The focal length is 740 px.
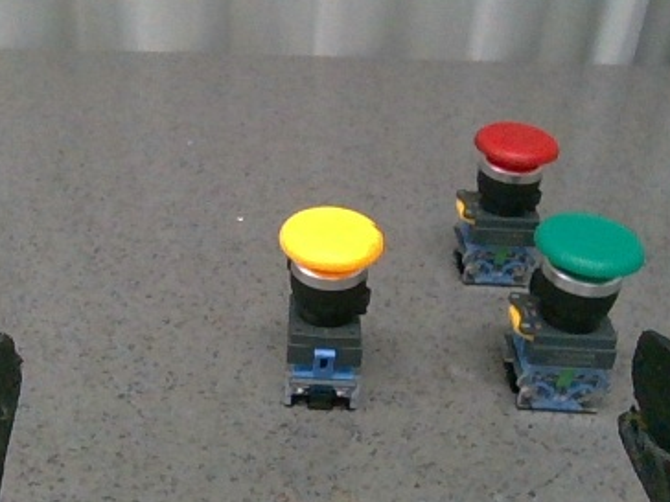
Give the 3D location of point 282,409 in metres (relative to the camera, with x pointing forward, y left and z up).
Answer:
(0.305, 0.022, -0.064)

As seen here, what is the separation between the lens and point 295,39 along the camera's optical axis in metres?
0.668

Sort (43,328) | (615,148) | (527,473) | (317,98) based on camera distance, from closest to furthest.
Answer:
1. (527,473)
2. (43,328)
3. (615,148)
4. (317,98)

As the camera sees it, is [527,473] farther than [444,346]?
No

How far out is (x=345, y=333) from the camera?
0.930 ft

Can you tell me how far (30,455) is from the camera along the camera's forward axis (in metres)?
0.271

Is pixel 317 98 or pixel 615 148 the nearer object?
pixel 615 148

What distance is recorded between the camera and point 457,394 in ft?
1.053

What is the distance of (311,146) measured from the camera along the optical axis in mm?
514

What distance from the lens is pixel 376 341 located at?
346 millimetres

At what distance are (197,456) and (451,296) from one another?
0.158 meters

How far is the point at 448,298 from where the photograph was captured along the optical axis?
37.7cm

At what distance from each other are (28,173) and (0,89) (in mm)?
164

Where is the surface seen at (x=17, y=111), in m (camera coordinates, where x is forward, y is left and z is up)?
(0.532, 0.242, 0.106)

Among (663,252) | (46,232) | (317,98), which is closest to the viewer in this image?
(46,232)

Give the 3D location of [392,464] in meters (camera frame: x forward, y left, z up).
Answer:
(0.286, -0.021, -0.079)

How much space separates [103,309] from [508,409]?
7.36 inches

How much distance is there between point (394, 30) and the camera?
0.680 meters

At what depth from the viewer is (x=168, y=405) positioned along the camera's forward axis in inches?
11.76

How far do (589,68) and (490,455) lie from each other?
0.495 meters

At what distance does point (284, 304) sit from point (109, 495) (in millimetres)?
131

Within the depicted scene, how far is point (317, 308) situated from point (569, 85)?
46.0cm
